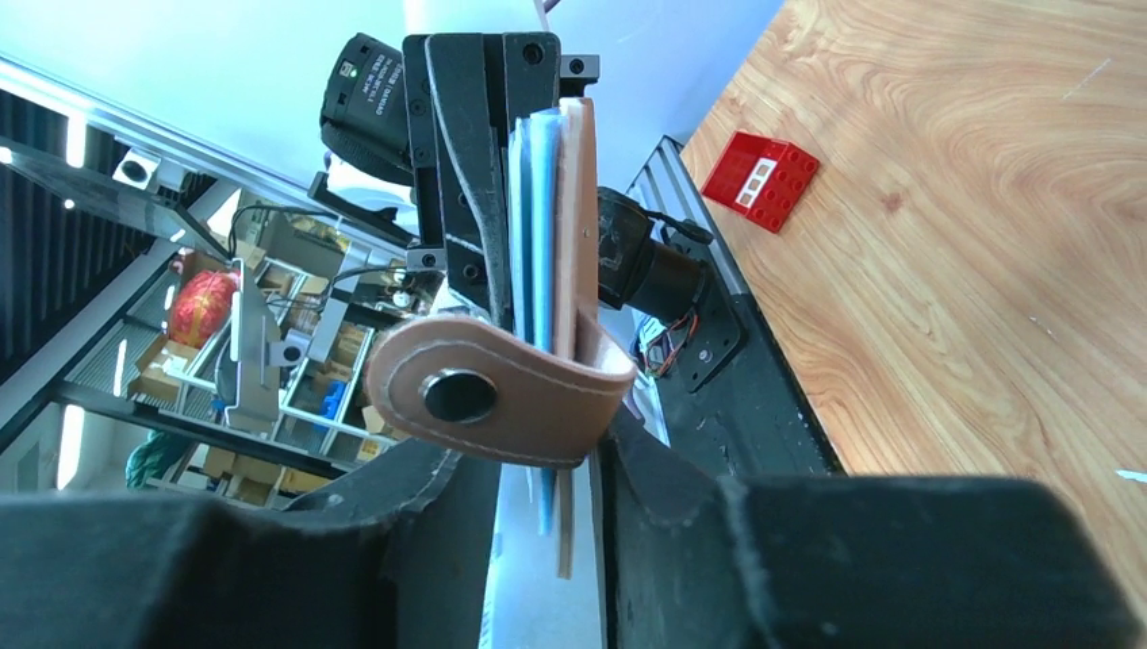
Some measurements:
Q1. Edge to edge, how wide is the red block? In millimeters, please. Roughly is fine. Return JSON.
A1. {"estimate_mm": 62}

